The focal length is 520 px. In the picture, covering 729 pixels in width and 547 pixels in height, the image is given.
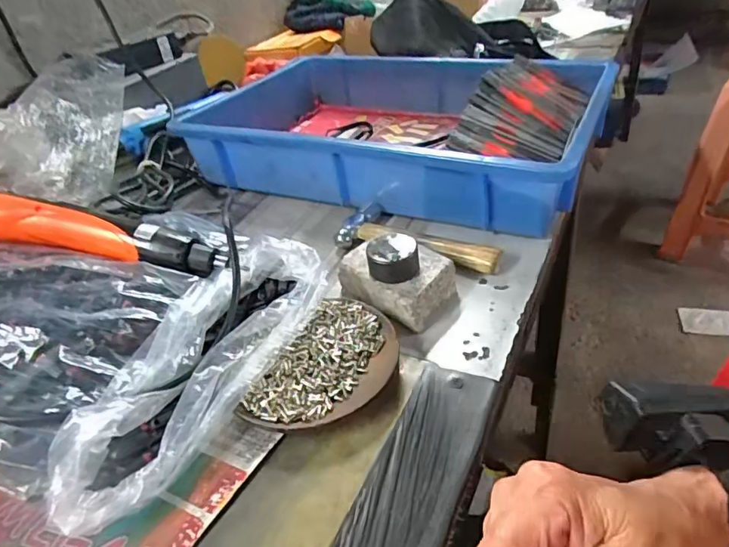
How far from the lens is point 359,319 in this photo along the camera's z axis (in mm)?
366

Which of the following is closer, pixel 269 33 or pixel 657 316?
pixel 269 33

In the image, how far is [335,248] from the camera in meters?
0.476

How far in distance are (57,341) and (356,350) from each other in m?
0.191

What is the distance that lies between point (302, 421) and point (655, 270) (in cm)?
147.6

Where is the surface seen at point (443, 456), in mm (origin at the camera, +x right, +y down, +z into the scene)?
(43, 100, 279)

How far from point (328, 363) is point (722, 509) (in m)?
0.220

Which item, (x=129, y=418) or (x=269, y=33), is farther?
(x=269, y=33)

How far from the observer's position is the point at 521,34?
881 mm

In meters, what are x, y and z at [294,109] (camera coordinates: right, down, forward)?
(-0.109, -0.256, 0.812)

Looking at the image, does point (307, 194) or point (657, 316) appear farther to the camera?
point (657, 316)

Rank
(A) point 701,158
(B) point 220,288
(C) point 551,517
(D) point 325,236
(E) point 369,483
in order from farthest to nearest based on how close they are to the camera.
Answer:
(A) point 701,158 → (D) point 325,236 → (B) point 220,288 → (E) point 369,483 → (C) point 551,517

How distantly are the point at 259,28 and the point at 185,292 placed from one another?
30.95 inches

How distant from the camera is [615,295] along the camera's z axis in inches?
53.04

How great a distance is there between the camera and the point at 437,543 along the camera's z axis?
0.243m

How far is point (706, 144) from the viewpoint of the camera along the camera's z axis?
4.024 ft

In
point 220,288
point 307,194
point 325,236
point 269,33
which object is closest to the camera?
point 220,288

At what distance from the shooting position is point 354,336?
35.5 cm

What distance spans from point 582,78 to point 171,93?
54.3cm

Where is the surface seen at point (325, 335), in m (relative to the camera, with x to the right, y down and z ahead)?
(-0.026, 0.042, 0.353)

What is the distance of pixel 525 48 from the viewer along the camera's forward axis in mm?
870

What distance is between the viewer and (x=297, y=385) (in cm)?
32.5

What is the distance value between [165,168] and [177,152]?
0.142 feet
